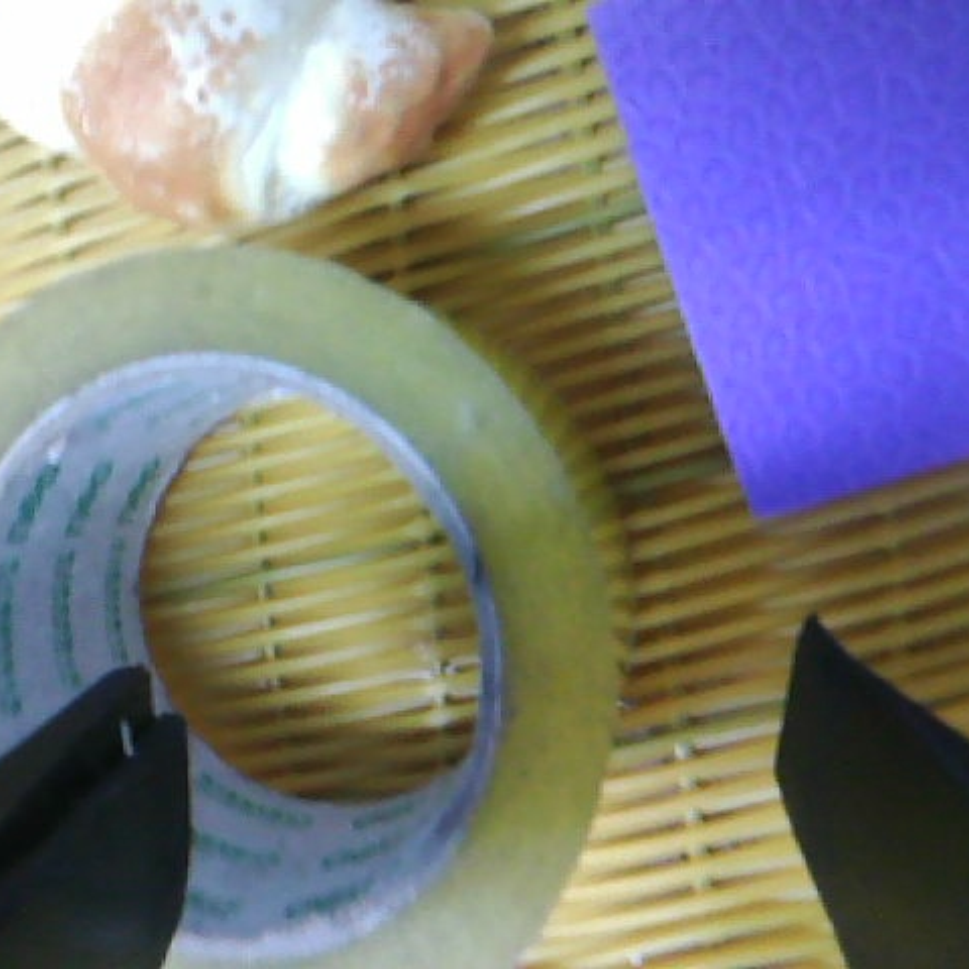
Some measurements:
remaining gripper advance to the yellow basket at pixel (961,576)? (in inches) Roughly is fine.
2 inches
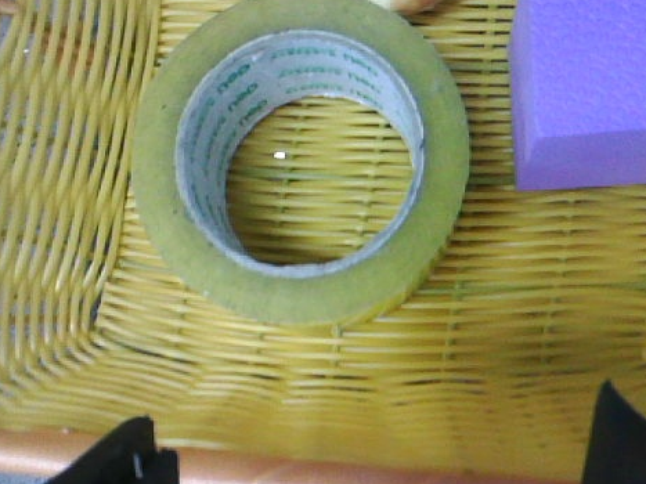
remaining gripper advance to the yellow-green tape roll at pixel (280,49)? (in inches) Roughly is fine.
6 inches
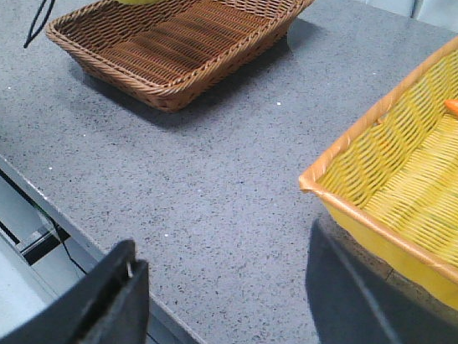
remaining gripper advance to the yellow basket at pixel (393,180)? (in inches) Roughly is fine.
11 inches
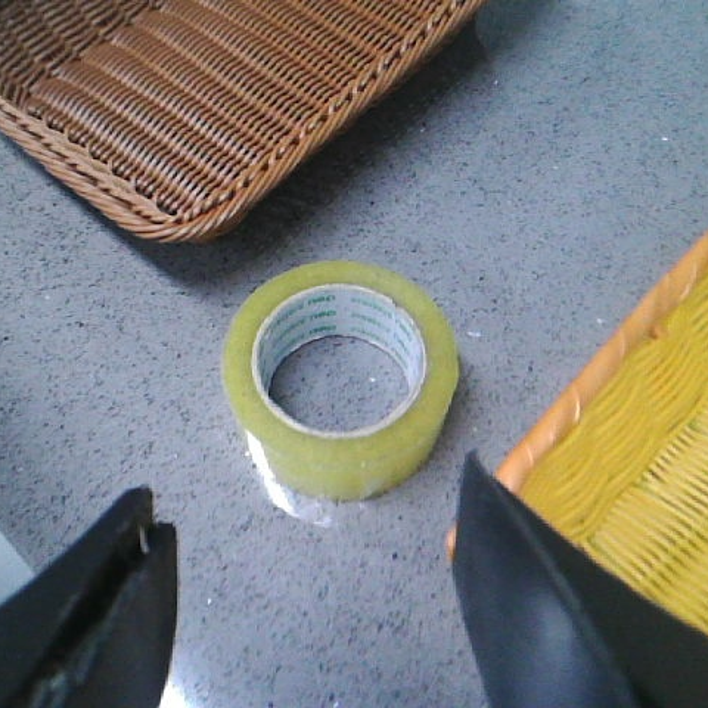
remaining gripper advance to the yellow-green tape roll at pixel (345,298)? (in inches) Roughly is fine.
10 inches
